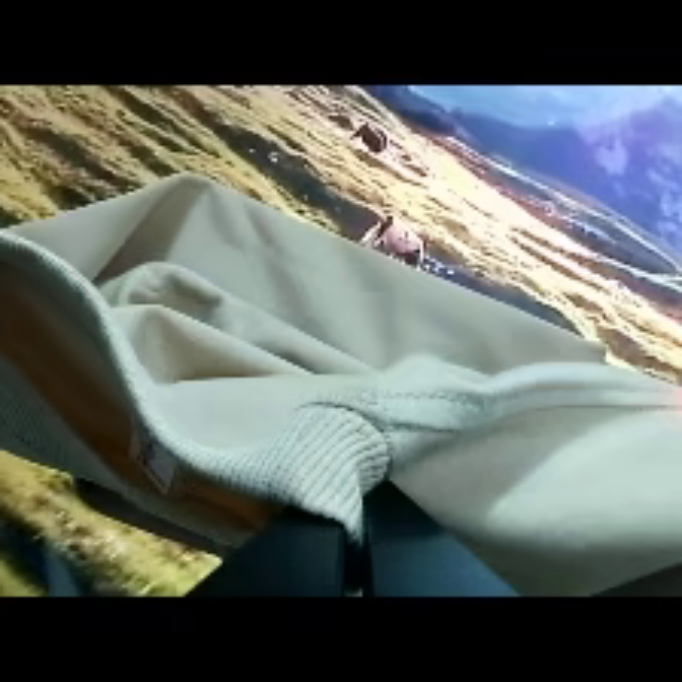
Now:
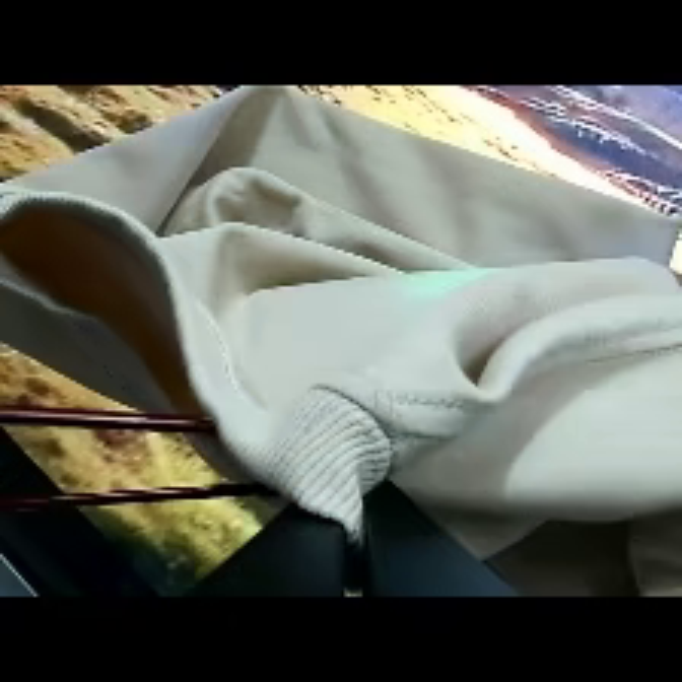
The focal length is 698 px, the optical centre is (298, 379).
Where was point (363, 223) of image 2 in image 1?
[284, 327]
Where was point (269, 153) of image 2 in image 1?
[187, 251]
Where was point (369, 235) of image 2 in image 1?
[292, 342]
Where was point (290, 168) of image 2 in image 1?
[212, 266]
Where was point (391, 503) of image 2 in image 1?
on the gripper
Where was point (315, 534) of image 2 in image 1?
on the gripper
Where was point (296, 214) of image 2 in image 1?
[216, 315]
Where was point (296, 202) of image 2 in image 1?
[217, 301]
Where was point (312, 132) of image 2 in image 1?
[236, 230]
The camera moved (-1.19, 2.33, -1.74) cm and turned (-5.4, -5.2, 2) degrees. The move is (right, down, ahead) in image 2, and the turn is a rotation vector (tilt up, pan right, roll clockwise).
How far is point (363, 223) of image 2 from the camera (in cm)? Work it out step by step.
In image 1: (284, 327)
Lens distortion: small
With the camera's turn undone = (284, 327) rotated by (5.4, 5.2, -2) degrees = (345, 259)
Parallax in y = 259 - 223 = 36 px
Pixels from centre = 259 - 379 = -120 px
Depth = (focal length × move down - pixels from centre × move ahead) / parallax = (698 × 2.33 - (-120) × (-1.74)) / 36 = (1626.34 - 208.8) / 36 = 1417.54 / 36 = 39.4 cm
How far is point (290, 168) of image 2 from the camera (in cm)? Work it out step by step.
In image 1: (212, 266)
Lens distortion: small
With the camera's turn undone = (212, 266) rotated by (5.4, 5.2, -2) degrees = (270, 200)
Parallax in y = 200 - 168 = 32 px
Pixels from centre = 200 - 379 = -179 px
Depth = (focal length × move down - pixels from centre × move ahead) / parallax = (698 × 2.33 - (-179) × (-1.74)) / 32 = (1626.34 - 311.46) / 32 = 1314.88 / 32 = 41.1 cm
